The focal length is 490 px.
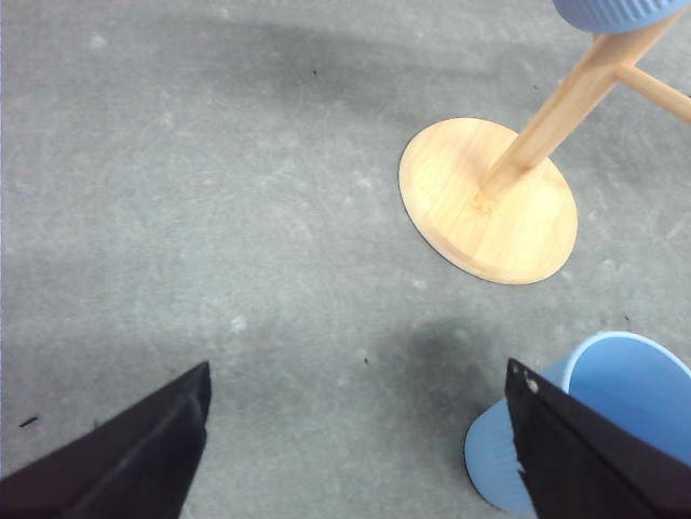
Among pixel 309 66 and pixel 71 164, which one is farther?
pixel 309 66

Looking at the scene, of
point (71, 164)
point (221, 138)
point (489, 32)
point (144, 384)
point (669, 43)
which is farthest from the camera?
point (669, 43)

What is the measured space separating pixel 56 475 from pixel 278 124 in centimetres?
32.2

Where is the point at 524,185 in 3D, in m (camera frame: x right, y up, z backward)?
(0.133, 0.059, -0.397)

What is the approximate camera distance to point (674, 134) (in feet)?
1.72

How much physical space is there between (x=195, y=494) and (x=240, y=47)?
0.32 meters

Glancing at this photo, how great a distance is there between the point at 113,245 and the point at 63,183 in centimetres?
5.2

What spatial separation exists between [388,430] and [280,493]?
0.225 feet

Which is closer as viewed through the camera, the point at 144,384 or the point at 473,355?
the point at 144,384

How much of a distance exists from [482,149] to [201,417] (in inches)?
13.64

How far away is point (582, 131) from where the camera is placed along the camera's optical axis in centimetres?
47.9

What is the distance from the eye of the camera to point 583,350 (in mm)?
217

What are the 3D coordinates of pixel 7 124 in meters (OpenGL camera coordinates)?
(-0.218, 0.083, -0.304)

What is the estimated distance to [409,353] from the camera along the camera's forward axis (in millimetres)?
312

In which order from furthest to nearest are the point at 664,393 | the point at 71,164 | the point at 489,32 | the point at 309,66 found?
the point at 489,32 → the point at 309,66 → the point at 71,164 → the point at 664,393

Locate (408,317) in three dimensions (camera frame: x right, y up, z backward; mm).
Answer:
(33, -39, -324)

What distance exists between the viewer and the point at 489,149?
40.8cm

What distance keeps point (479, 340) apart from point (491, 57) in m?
0.30

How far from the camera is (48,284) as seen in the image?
0.27 metres

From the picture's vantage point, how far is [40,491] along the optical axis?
0.07m

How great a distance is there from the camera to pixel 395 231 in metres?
0.35

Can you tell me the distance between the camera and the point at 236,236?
0.32 meters

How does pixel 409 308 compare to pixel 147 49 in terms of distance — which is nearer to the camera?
pixel 409 308
